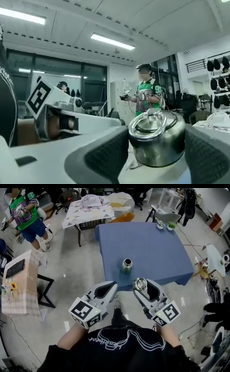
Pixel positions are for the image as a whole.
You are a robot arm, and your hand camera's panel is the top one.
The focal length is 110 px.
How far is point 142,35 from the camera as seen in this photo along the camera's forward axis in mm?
2779

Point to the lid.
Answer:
[162,121]

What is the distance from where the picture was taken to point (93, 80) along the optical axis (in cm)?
442.0

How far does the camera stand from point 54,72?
150.26 inches

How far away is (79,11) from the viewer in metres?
1.942

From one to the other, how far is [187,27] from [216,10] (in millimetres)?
940

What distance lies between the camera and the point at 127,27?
250.1 cm

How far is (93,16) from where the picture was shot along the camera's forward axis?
6.863ft

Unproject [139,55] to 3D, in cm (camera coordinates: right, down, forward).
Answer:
(92.1, -142.4, 422.9)

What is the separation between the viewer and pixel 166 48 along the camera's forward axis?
11.172 ft

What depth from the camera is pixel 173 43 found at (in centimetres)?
313.6

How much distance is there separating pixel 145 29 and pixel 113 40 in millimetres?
880

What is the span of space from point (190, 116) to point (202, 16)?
243.4 centimetres

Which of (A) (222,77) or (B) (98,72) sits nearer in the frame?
(A) (222,77)

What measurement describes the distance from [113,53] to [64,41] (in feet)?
5.582

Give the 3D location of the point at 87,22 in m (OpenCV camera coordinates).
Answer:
(-0.732, -1.544, 2.419)

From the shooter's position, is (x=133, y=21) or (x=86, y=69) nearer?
(x=133, y=21)

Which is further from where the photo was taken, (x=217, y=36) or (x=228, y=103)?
(x=217, y=36)
